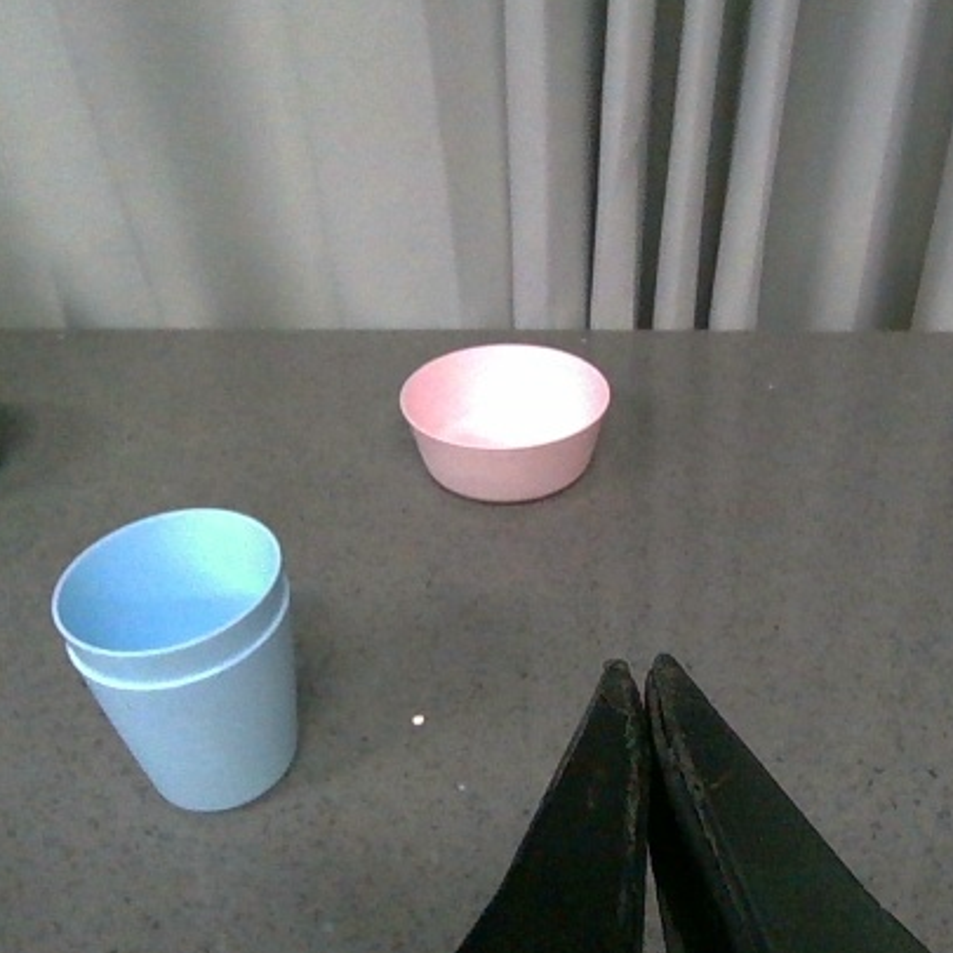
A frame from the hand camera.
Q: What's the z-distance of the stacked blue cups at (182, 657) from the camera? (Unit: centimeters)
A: Around 29.8 cm
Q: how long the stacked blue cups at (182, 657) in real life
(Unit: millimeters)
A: Around 114 mm
